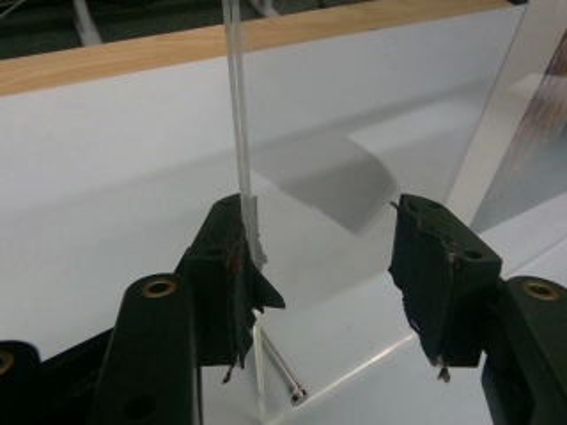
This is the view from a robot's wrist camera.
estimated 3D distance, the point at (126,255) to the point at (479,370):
18.6 cm.
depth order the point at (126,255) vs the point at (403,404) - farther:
The point at (126,255).
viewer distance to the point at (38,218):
21.5 cm.
